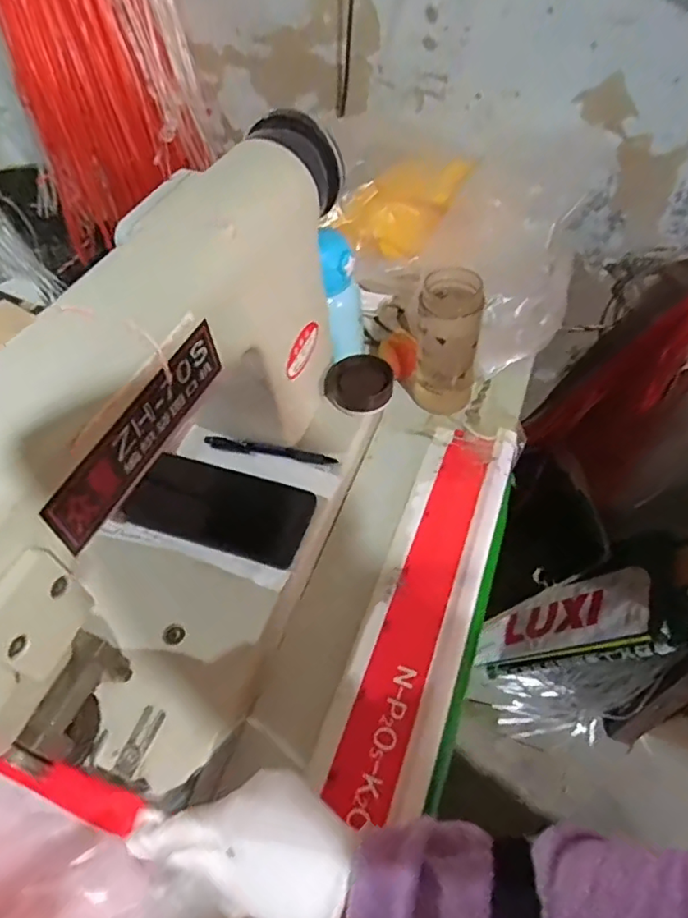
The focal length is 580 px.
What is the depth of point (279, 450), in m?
0.574
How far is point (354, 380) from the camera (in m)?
0.608
